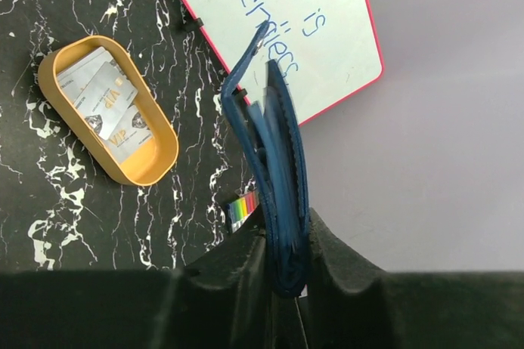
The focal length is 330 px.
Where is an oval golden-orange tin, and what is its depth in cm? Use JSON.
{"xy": [147, 164], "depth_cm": 47.4}
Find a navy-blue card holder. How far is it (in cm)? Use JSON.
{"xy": [277, 168], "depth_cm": 10.8}
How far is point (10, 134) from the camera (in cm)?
33.7
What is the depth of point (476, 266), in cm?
64.7
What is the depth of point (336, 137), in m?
0.795
